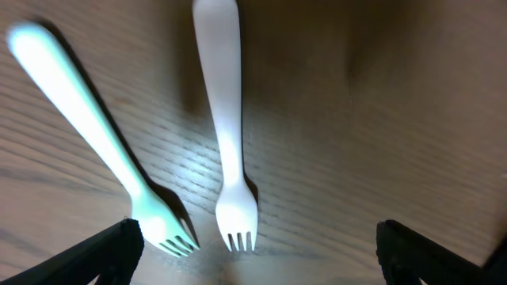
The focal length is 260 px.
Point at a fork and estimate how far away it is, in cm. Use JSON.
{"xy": [37, 51], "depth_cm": 13.0}
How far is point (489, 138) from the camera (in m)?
0.16
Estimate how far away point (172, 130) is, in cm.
15.0
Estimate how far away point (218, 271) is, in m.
0.19
